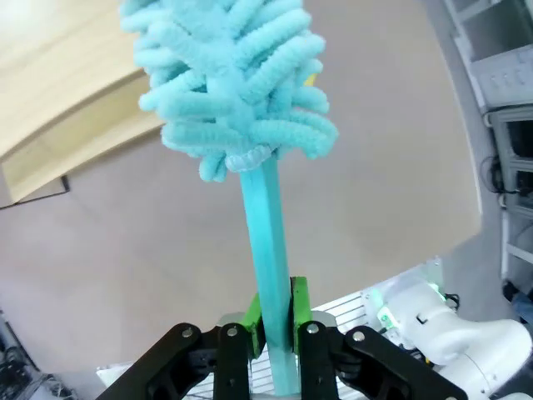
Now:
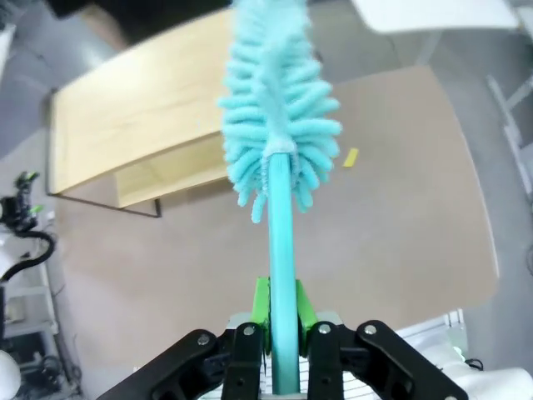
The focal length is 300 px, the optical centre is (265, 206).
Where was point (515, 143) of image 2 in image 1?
[466, 56]
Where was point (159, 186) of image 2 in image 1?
[56, 162]
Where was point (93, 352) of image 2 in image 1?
[46, 356]
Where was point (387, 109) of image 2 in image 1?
[349, 18]
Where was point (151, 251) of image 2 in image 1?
[71, 234]
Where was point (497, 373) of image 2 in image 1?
[490, 327]
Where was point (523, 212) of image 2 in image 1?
[475, 124]
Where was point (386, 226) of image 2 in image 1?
[356, 165]
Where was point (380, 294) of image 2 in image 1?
[354, 246]
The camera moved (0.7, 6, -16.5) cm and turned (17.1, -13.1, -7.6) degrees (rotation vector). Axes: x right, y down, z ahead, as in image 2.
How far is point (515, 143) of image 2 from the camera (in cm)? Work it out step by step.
Same point in image 1: (466, 56)
Lens distortion: too large to triangulate
Depth by eye ≈ 130.5 cm
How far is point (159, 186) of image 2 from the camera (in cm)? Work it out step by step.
Same point in image 1: (56, 162)
Lens distortion: too large to triangulate
Depth by eye ≈ 56.6 cm
